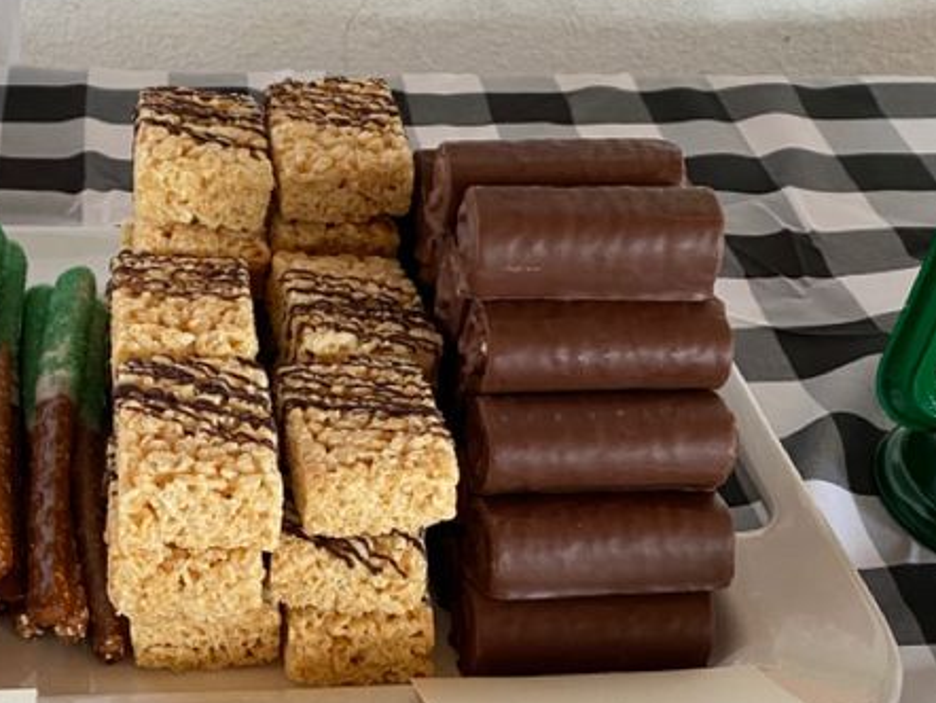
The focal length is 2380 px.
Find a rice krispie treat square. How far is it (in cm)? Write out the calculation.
Location: (193, 456)
Opposite edges: (178, 358), (208, 549)
Size in the image = √((208 − 178)² + (549 − 358)²) = 193 px
True size ≈ 5.8 cm
Distance from the camera = focal length × true size / size in the image = 2380 × 5.8 / 193 = 71.5 cm
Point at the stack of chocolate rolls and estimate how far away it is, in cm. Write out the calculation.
Location: (581, 403)
Opposite edges: (560, 145), (602, 665)
Size in the image = √((602 − 560)² + (665 − 145)²) = 522 px
True size ≈ 16.0 cm
Distance from the camera = focal length × true size / size in the image = 2380 × 16.0 / 522 = 73.0 cm
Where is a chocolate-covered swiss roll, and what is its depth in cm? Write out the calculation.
Location: (589, 242)
Opposite edges: (456, 240), (721, 242)
Size in the image = √((721 − 456)² + (242 − 240)²) = 265 px
True size ≈ 8.0 cm
Distance from the camera = focal length × true size / size in the image = 2380 × 8.0 / 265 = 71.8 cm
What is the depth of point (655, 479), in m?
0.73
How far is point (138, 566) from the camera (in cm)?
72.1
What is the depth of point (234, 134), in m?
0.83
